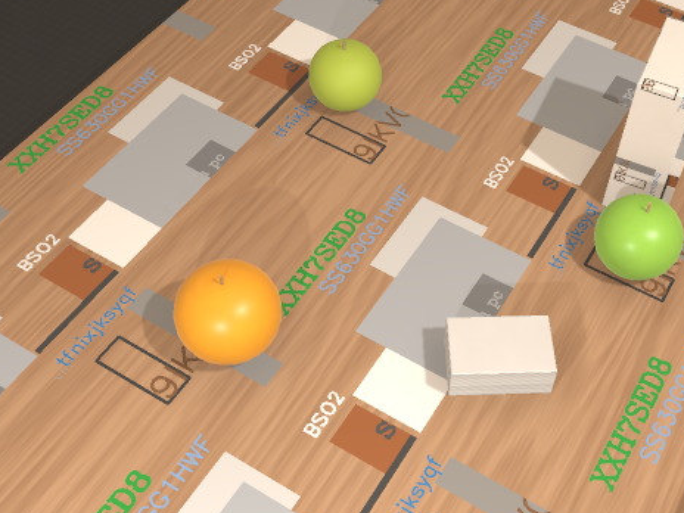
(1) Compared with the box at 498,356, is the surface at 559,16 closer to the camera?
Solution: no
(2) How far is the surface at 205,249 from where the picture was taken in centimeters? Round it.
Solution: It's about 86 cm away.
(3) how about the surface at 202,325, is it farther than 40 cm from the camera
Solution: yes
(4) How distant is the surface at 559,16 from the box at 498,356 in centimeters? Round it.
Solution: It's about 46 cm.
(5) Looking at this photo, what's the depth of the surface at 89,356 in centimeters? Round it.
Solution: Somewhere near 80 cm.
(6) Let me check the distance from the surface at 202,325 to the surface at 25,283. In centimeters, please. Round it.
Solution: My estimate is 20 cm.
